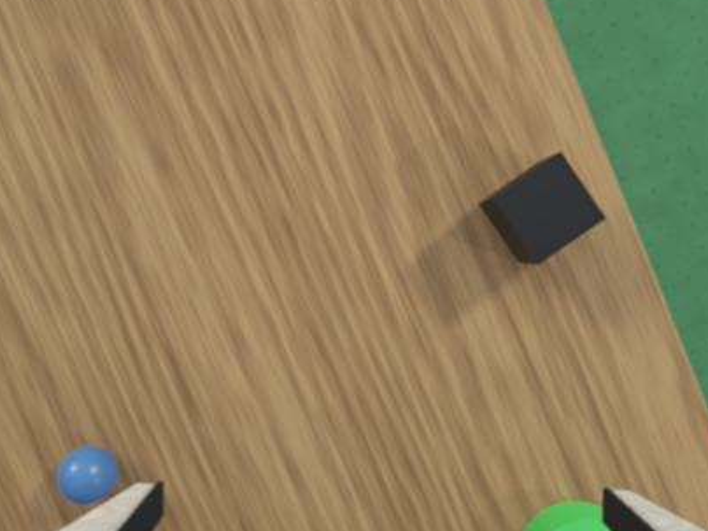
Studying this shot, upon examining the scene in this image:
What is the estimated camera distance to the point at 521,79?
282 mm

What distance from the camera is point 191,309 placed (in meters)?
0.29

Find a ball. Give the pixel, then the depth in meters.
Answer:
(88, 475), 0.269 meters

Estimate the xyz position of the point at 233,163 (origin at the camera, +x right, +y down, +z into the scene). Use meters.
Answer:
(-0.057, -0.048, 0.287)

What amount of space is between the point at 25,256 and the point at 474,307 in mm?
217

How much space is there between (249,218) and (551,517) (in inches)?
7.89

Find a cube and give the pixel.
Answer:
(542,211)

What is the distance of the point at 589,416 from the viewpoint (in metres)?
0.29

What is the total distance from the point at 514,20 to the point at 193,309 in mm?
202

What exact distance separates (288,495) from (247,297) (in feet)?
0.32

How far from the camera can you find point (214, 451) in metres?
0.29

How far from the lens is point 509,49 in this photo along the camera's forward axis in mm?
282

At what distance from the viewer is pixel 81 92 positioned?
0.29m

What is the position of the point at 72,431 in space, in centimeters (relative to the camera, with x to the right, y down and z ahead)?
(-13.8, 8.2, 29.4)

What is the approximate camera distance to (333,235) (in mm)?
287

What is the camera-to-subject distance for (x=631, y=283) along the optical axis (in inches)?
11.20
